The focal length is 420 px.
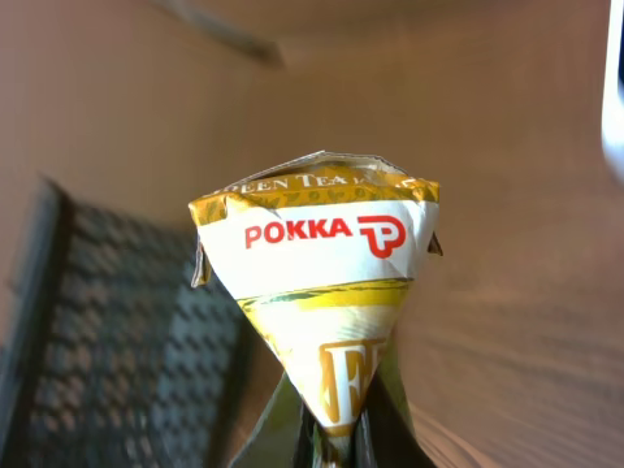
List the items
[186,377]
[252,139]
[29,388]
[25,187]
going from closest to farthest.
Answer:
[29,388]
[186,377]
[252,139]
[25,187]

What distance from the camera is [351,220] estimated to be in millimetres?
78

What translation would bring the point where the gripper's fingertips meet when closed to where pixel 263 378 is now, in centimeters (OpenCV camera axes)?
(-6.8, 15.7, 46.5)

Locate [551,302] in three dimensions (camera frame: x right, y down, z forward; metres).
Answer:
(0.170, 0.048, 0.289)

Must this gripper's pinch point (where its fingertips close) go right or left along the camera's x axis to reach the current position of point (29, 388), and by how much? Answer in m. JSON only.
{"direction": "left", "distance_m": 0.278}

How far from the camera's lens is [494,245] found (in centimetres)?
33.4

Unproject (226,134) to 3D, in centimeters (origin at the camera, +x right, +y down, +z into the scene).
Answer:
(-17.0, -20.0, 85.7)

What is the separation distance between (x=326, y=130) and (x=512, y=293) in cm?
33.9

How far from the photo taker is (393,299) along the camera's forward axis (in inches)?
3.13

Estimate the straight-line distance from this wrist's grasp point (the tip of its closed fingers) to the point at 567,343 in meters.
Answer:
0.250

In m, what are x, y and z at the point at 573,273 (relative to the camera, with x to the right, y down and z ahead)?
(0.181, 0.027, 0.281)

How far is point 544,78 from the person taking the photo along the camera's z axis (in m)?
0.327

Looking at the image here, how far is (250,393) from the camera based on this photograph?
0.578 meters

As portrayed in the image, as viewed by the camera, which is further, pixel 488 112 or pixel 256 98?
pixel 256 98

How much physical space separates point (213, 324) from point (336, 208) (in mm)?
488

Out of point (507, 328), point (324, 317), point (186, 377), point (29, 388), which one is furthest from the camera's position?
point (186, 377)

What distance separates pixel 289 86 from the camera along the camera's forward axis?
68.3 centimetres

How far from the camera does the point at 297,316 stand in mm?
78

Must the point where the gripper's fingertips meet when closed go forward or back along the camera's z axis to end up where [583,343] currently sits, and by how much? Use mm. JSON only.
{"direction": "forward", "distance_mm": 173}

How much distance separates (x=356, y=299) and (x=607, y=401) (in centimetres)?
26.2

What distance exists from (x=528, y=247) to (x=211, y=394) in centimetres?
42.6

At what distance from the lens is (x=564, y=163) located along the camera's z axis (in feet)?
0.986

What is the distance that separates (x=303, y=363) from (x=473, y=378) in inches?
11.59

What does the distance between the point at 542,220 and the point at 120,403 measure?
18.63 inches

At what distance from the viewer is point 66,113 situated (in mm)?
823

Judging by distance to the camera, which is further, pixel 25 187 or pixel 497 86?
pixel 25 187
